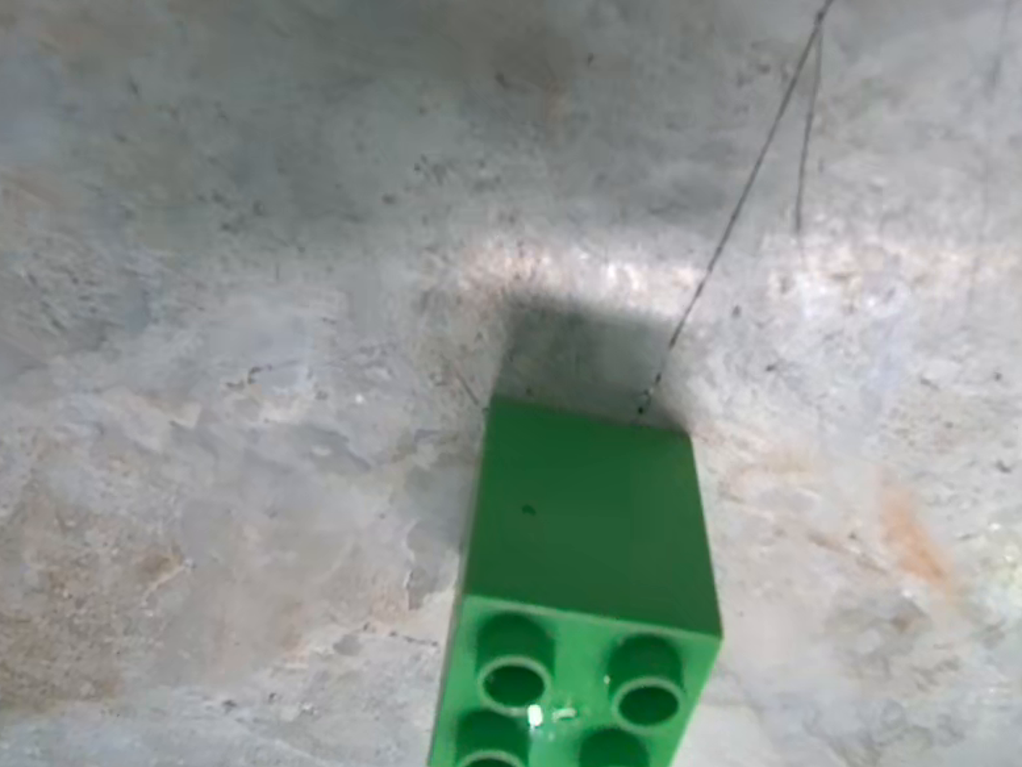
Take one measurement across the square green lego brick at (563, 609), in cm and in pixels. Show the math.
Physical size ≈ 3.2 cm
Edge pixels: (461, 591), (720, 637)
Size in the image = √((720 - 461)² + (637 - 591)²) = 263 px
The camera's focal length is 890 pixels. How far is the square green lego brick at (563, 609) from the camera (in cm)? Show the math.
Depth = focal length · physical size / size in the image = 890 · 3.2 / 263 = 10.8 cm
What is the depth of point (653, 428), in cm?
13.7
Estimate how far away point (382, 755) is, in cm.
17.7
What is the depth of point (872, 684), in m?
0.170
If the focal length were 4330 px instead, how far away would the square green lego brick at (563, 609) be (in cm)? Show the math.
Depth = focal length · physical size / size in the image = 4330 · 3.2 / 263 = 52.7 cm
